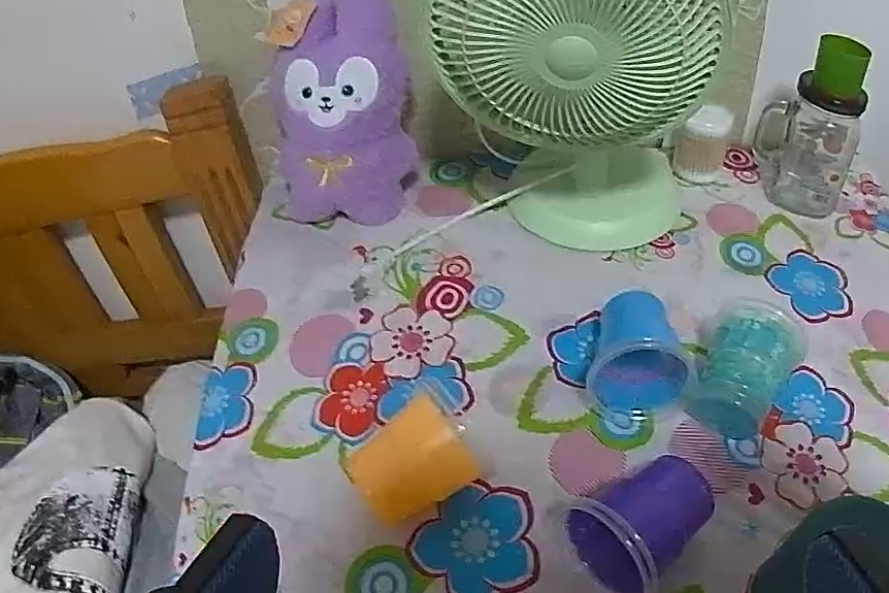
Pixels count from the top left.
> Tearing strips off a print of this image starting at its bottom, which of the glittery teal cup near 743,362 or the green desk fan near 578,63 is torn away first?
the glittery teal cup
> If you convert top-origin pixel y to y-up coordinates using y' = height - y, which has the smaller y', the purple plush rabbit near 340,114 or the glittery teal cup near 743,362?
the glittery teal cup
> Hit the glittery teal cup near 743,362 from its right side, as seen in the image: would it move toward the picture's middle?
yes
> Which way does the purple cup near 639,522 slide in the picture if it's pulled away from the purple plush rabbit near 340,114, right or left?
right
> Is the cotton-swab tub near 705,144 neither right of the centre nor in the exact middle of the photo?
no
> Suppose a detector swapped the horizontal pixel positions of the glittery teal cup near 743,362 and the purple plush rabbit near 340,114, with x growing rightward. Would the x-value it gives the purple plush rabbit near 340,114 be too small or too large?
too large
